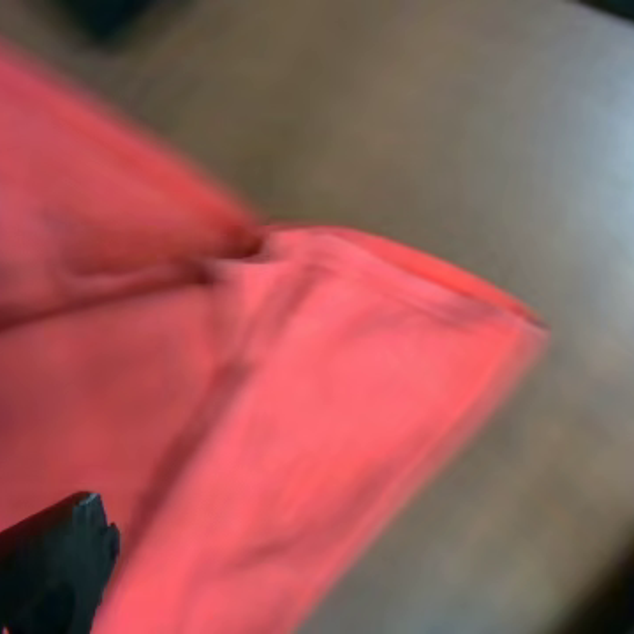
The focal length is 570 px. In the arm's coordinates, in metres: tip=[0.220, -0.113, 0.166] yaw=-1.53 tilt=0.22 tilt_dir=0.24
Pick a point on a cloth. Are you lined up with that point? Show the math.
Cloth: pixel (90, 337)
Where the gripper would land: (396, 309)
Error right in the image ≈ -0.146 m
Error up in the image ≈ -0.014 m
Image right, in the arm's axes = (cos(yaw), sin(yaw)) = (cos(-1.53), sin(-1.53)) = (0.041, -0.999)
Image up, in the arm's axes = (-sin(yaw), cos(yaw)) = (0.999, 0.041)
Move = error right * image right + error up * image up = -0.146 * (0.041, -0.999) + (-0.014) * (0.999, 0.041) = (-0.020, 0.145) m
Goal = tip + move = (0.220, -0.113) + (-0.020, 0.145) = (0.200, 0.032) m
Length of the move = sqrt((-0.020)^2 + 0.145^2) = 0.146 m
Lined up (within 0.02 m)? 0.146 >= 0.02, so no
